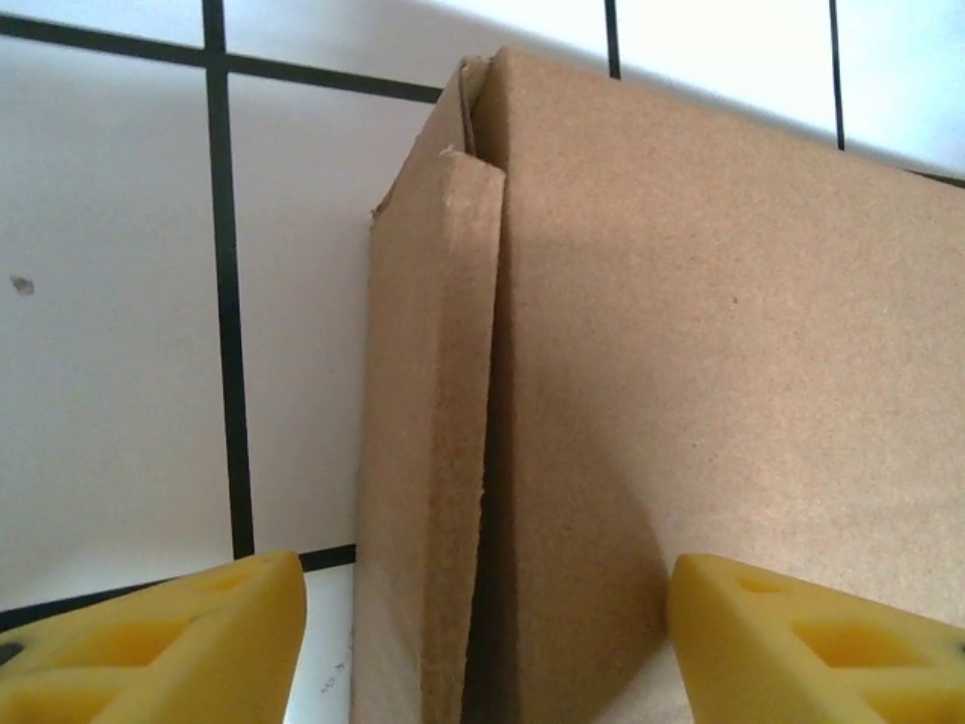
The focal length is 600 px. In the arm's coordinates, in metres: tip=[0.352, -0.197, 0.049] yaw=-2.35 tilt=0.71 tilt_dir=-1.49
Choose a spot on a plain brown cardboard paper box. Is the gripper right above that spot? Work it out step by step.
Plain brown cardboard paper box: at (726, 376)
Where the gripper would land: (488, 582)
Error right in the image ≈ 0.043 m
Error up in the image ≈ 0.032 m
Image right, in the arm's axes = (cos(yaw), sin(yaw)) = (cos(-2.35), sin(-2.35)) = (-0.703, -0.711)
Image up, in the arm's axes = (-sin(yaw), cos(yaw)) = (0.711, -0.703)
Move = error right · image right + error up · image up = 0.043 · (-0.703, -0.711) + 0.032 · (0.711, -0.703) = (-0.007, -0.053) m
Target = tip + move = (0.352, -0.197) + (-0.007, -0.053) = (0.345, -0.250) m
Distance to move = √((-0.007)² + (-0.053)²) = 0.053 m
Lined up (within 0.02 m)? 0.053 ≥ 0.02, so no
